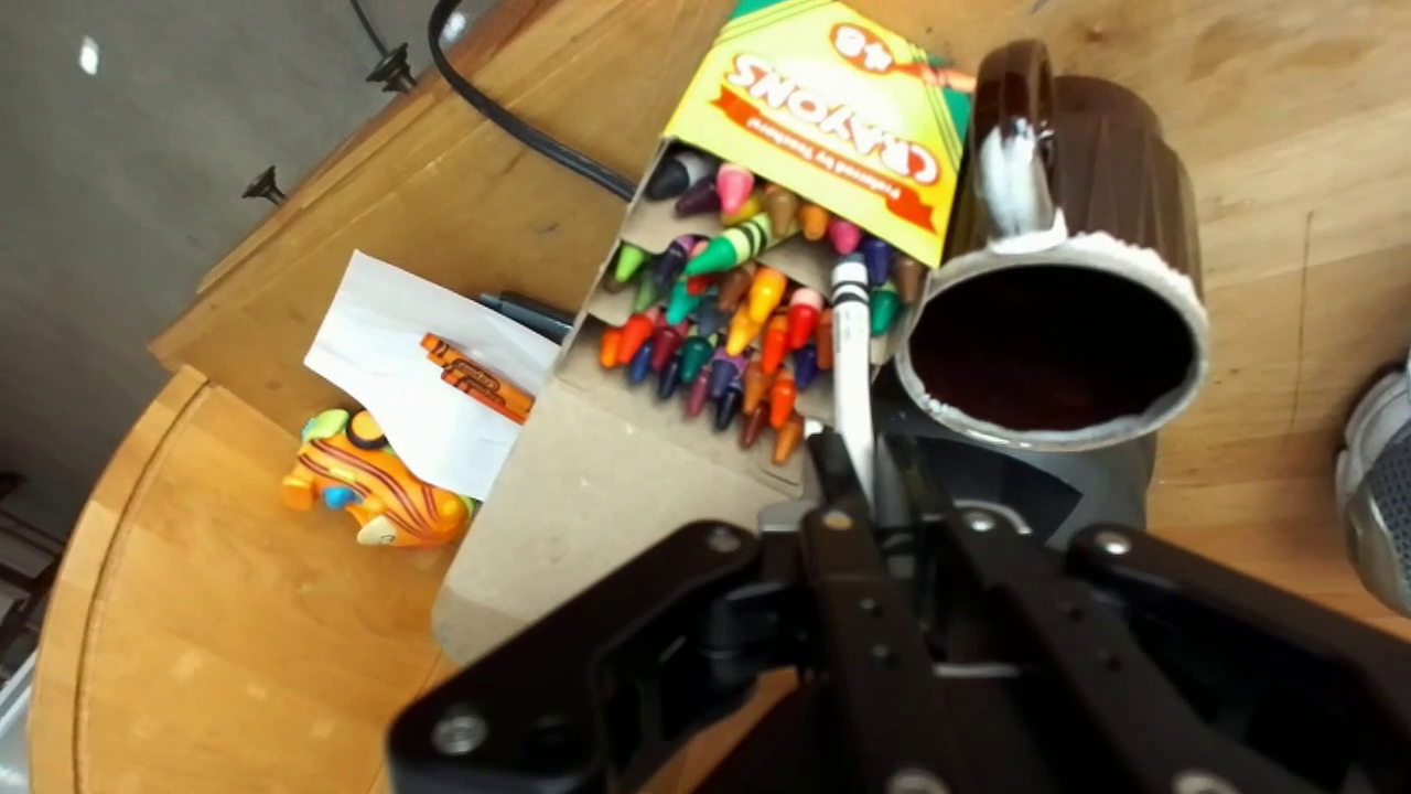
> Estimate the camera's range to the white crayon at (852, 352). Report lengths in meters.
The depth is 0.188 meters.
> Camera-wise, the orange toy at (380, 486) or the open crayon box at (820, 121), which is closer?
The open crayon box is nearer the lens.
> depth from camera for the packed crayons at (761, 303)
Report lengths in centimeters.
Estimated at 19.9 centimeters.
